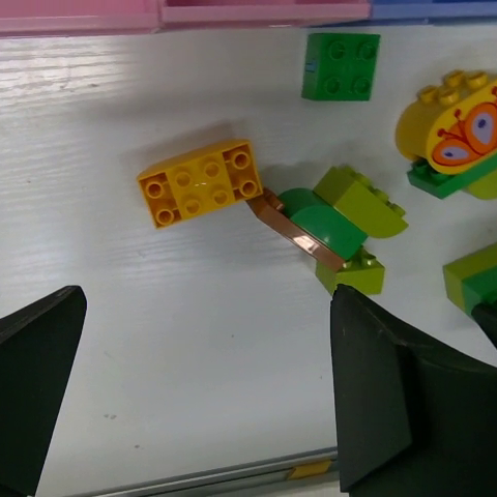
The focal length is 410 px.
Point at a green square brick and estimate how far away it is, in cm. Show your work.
Location: (341, 66)
Edges: (304, 66), (375, 68)
Size in pixels = sqrt((375 - 304)**2 + (68 - 66)**2) = 71 px
Physical size ~ 3.6 cm
Depth = focal length * physical size / size in pixels = 410 * 3.6 / 71 = 20.8 cm
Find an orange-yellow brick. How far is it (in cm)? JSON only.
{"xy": [201, 183], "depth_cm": 21.9}
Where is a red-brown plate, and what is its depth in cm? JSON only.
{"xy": [289, 226], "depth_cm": 22.5}
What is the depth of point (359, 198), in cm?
22.3
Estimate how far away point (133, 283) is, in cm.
26.2
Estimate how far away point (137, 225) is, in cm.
24.5
